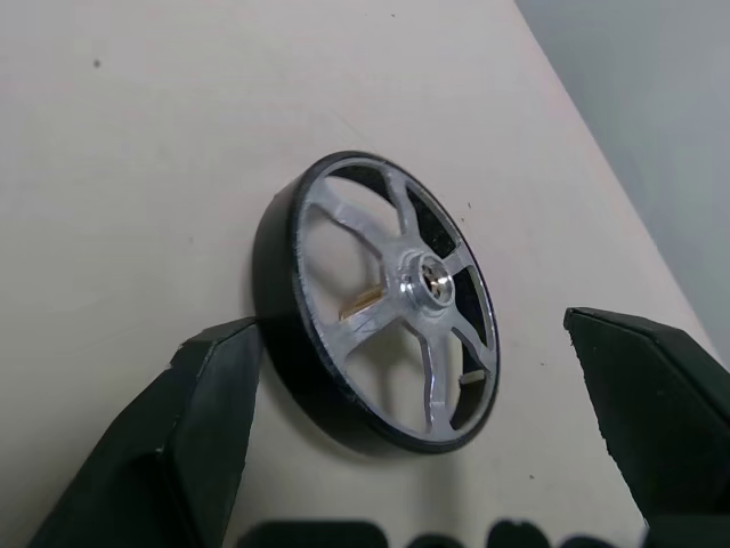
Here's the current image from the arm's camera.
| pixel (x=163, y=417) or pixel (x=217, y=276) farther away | pixel (x=217, y=276) |
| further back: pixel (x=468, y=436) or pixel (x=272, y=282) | pixel (x=468, y=436) |
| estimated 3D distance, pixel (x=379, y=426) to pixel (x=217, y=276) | 5.4 centimetres |
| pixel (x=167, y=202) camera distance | 11.2 centimetres |
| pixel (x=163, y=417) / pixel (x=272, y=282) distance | 5.1 centimetres |
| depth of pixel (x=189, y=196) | 11.6 centimetres |
